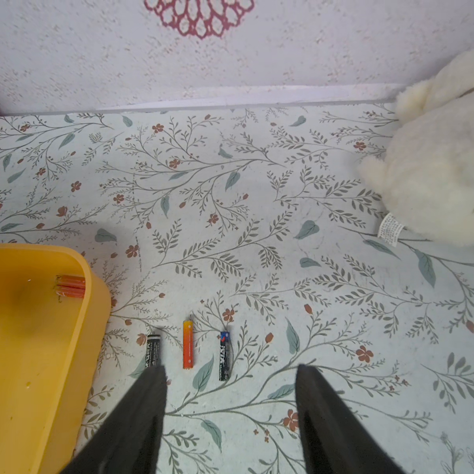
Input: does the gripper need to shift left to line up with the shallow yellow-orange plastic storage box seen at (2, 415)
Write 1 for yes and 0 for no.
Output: 1
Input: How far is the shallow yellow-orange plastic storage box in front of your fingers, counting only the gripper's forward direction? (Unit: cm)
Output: 9.8 cm
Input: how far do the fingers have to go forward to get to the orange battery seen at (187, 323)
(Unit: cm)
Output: 14.9 cm
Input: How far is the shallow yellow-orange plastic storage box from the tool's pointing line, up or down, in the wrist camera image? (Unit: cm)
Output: 18.8 cm down
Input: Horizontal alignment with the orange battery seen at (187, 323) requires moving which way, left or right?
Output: left
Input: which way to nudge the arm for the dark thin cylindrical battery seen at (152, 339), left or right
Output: left
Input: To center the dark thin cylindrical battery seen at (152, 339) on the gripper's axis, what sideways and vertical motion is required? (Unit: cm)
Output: 8.2 cm left, 12.8 cm down
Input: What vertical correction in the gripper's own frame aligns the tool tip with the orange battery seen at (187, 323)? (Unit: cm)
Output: 11.9 cm down
